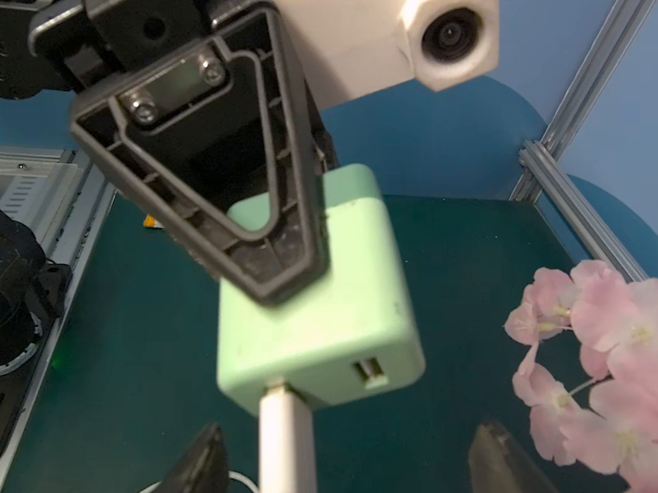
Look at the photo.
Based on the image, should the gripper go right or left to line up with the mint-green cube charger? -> Left.
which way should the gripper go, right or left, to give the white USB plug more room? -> Right.
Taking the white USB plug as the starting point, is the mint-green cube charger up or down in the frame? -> Up.
